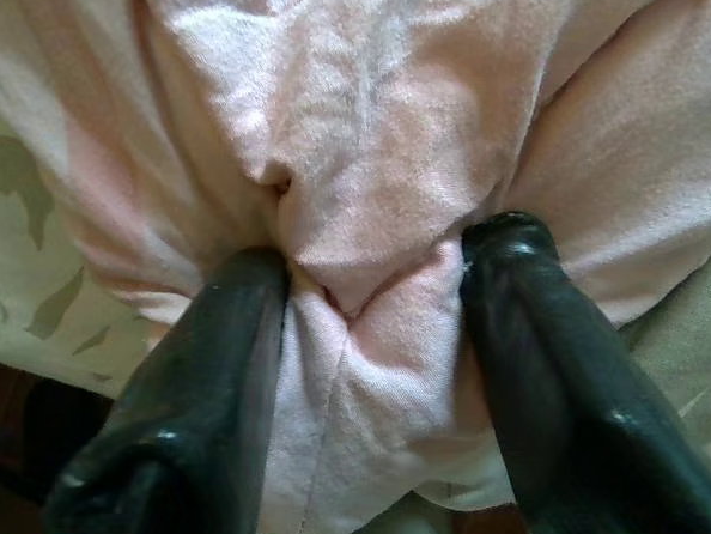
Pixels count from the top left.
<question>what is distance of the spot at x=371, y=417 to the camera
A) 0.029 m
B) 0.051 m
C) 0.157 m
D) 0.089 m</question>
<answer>D) 0.089 m</answer>
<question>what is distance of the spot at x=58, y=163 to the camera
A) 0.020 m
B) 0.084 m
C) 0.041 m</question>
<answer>B) 0.084 m</answer>
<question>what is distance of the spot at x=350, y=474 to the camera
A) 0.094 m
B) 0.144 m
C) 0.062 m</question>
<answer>A) 0.094 m</answer>
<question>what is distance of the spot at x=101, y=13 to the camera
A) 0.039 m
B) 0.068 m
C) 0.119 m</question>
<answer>B) 0.068 m</answer>
